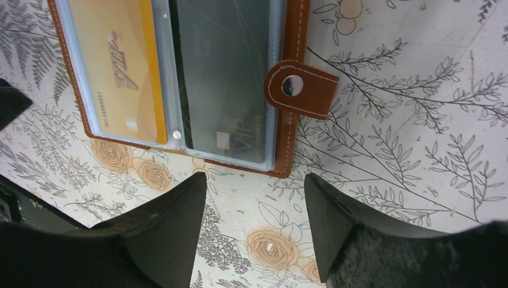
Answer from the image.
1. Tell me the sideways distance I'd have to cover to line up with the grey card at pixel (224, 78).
1.6cm to the left
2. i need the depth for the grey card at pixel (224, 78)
13.5cm
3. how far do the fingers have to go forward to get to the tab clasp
0.6cm
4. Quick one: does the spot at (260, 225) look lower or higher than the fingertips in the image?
lower
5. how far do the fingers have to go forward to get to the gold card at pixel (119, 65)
5.4cm
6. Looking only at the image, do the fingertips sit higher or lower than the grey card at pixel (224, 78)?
lower
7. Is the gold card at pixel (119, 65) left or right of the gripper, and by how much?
8.1cm to the left
